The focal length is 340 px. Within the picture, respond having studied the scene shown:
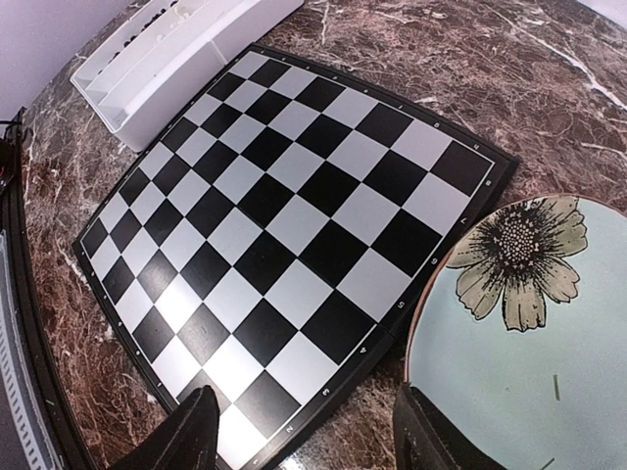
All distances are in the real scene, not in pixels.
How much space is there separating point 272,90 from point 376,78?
0.297 ft

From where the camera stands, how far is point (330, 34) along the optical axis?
304mm

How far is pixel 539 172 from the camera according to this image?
0.640 feet

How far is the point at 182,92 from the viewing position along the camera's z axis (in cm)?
29.6

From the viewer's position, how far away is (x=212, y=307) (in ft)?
0.70

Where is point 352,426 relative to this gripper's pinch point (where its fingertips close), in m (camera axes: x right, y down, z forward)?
(0.028, 0.062, 0.084)

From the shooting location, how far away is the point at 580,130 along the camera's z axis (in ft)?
0.64

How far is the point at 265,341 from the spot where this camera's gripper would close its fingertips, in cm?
10.4

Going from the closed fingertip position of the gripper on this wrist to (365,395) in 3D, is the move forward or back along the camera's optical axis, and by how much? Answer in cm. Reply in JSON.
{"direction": "forward", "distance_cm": 8.9}

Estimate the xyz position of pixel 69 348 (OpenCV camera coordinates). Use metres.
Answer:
(-0.231, 0.110, 0.261)

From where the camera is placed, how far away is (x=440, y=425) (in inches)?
2.72

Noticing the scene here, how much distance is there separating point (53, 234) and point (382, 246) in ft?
1.23

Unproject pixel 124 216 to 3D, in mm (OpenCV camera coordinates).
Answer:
(-160, -17, 270)

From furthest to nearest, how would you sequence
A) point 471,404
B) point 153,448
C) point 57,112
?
point 57,112, point 471,404, point 153,448

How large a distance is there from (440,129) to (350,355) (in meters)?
0.16

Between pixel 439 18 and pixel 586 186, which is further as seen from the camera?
pixel 439 18

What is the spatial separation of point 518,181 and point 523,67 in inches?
4.88

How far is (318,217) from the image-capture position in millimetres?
214

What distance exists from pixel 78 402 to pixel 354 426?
0.25 meters

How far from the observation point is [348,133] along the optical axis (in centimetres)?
23.1

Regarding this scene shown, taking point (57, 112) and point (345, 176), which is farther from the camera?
point (57, 112)

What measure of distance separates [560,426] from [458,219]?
0.14 metres

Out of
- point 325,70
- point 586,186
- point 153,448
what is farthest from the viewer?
point 325,70

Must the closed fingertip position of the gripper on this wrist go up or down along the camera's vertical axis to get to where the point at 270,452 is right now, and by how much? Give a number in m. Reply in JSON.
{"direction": "down", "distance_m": 0.076}

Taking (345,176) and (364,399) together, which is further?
(345,176)

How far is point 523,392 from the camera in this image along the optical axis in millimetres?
147

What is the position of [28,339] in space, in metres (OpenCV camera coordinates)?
(-0.319, 0.120, 0.285)
